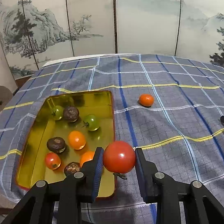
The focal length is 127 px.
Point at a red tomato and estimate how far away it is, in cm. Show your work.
Position in the image: (119, 157)
Edge pixels: (103, 156), (135, 158)
Apparent span = sqrt((135 - 103)^2 + (158 - 156)^2) = 32 px
Physical span: about 2.7 cm
Depth = focal length * physical span / apparent span = 127 * 2.7 / 32 = 10.7 cm
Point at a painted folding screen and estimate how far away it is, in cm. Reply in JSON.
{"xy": [138, 20], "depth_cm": 71.5}
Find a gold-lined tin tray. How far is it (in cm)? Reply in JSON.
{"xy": [39, 141], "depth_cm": 24.7}
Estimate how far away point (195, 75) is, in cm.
46.9
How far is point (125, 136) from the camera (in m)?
0.263
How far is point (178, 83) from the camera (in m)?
0.408
